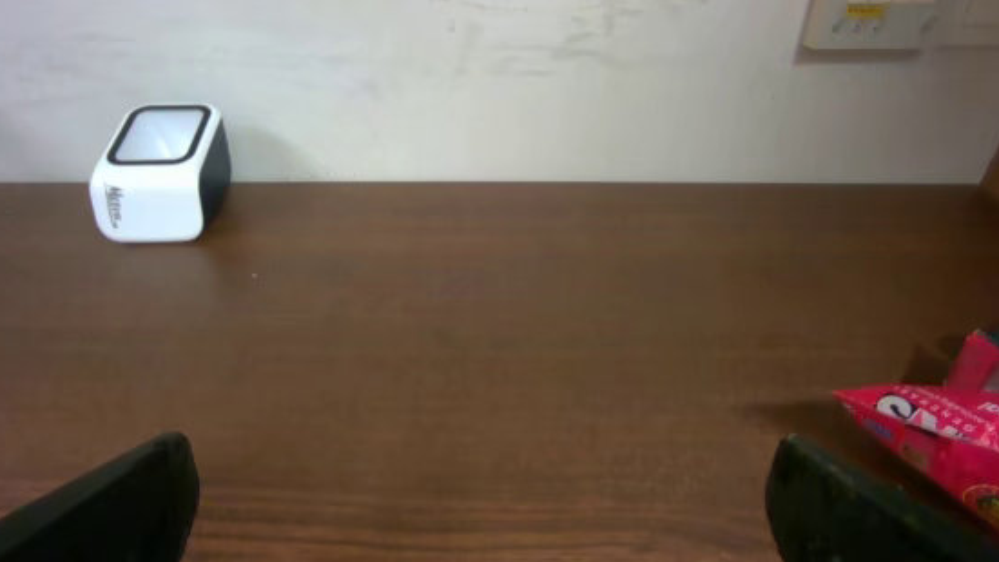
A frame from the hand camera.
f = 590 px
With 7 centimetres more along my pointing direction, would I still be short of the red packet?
Yes.
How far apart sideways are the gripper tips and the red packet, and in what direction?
The sideways correction needed to align the end effector with the red packet is 21.9 centimetres right.
